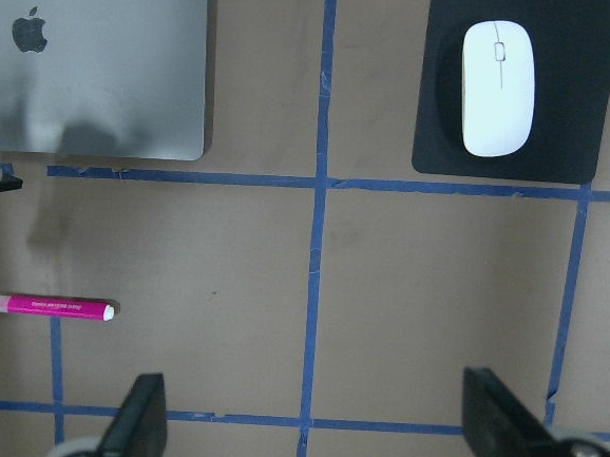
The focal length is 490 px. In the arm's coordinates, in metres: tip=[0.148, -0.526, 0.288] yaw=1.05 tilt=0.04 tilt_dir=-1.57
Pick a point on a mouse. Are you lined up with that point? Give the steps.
Mouse: pixel (498, 64)
Where the gripper would land: (299, 231)
Error right in the image: about 0.165 m
Error up in the image: about 0.142 m
Image right, in the arm's axes = (cos(yaw), sin(yaw)) = (cos(1.05), sin(1.05)) = (0.498, 0.867)
Image up, in the arm's axes = (-sin(yaw), cos(yaw)) = (-0.867, 0.498)
Move = error right * image right + error up * image up = 0.165 * (0.498, 0.867) + 0.142 * (-0.867, 0.498) = (-0.041, 0.214) m
Goal = tip + move = (0.148, -0.526) + (-0.041, 0.214) = (0.107, -0.312) m
Distance to move = sqrt((-0.041)^2 + 0.214^2) = 0.218 m
Lined up (within 0.02 m)? 0.218 >= 0.02, so no
